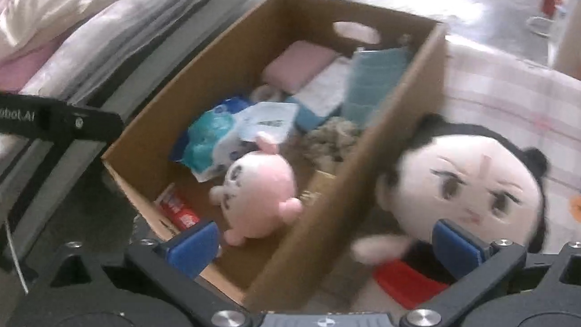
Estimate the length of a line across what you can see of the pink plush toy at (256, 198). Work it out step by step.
Actual size ≈ 8.9 cm
Edge pixels: (241, 157), (269, 234)
Apparent size = √((269 - 241)² + (234 - 157)²) = 82 px
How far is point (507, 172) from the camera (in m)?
0.254
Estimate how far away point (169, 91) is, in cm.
40.8
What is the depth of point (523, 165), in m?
0.267
